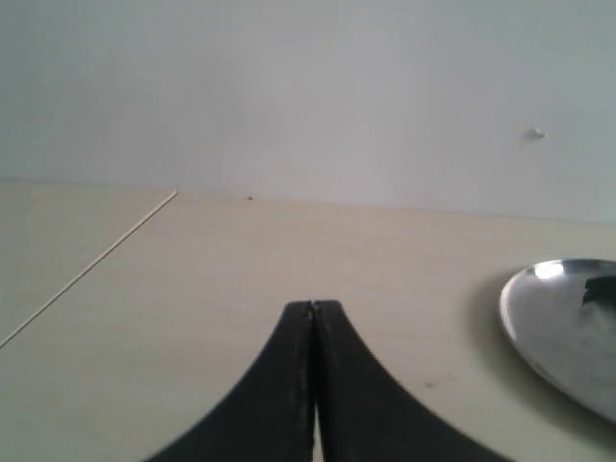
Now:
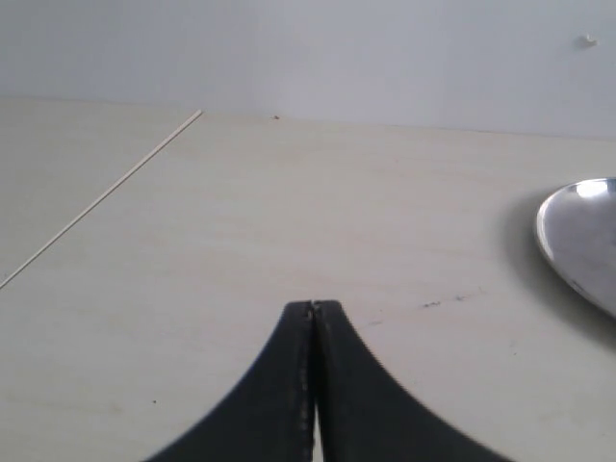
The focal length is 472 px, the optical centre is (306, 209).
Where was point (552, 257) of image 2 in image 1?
[516, 339]
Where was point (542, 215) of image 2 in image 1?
[505, 297]
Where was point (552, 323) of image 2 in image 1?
[520, 410]
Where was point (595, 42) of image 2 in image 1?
[543, 135]
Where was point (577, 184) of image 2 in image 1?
[535, 266]
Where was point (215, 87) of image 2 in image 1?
[190, 169]
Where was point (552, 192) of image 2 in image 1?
[513, 273]
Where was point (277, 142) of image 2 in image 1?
[251, 223]
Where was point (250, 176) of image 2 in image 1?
[223, 258]
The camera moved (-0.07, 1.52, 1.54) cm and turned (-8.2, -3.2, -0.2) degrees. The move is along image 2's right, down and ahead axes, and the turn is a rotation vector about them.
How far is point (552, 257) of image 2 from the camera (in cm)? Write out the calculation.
Same point in image 1: (516, 339)
Lens distortion: small
Without the rotation = (516, 339) rotated by (8.2, 3.2, 0.2) degrees = (541, 272)
Parallax in y = 272 - 257 = 15 px
Pixels from centre = 272 - 209 = 63 px
Depth = (focal length * move down - pixels from centre * move ahead) / parallax = (472 * 1.52 - 63 * 1.54) / 15 = (717.44 - 97.02) / 15 = 620.42 / 15 = 41.4 cm
